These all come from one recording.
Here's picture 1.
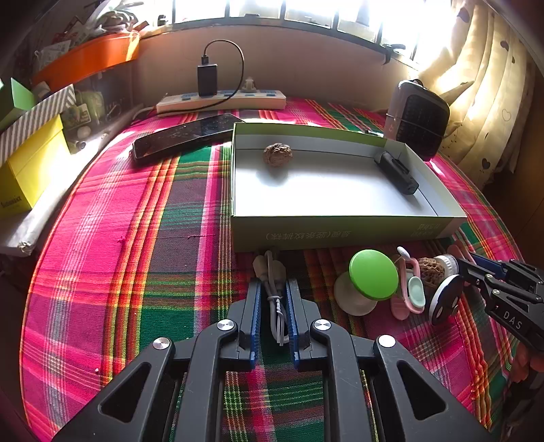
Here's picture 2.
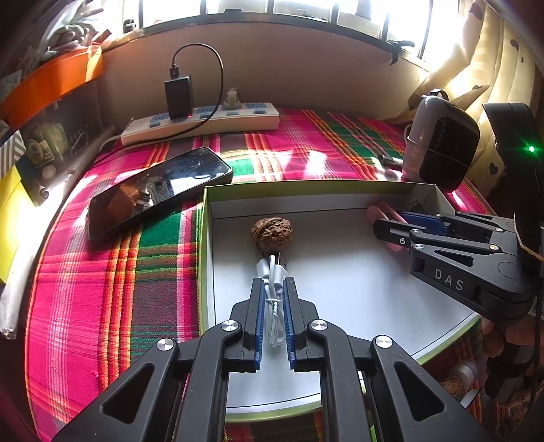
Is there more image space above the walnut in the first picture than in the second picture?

No

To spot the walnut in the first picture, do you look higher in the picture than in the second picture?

Yes

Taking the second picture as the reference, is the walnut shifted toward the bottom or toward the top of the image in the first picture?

Toward the top

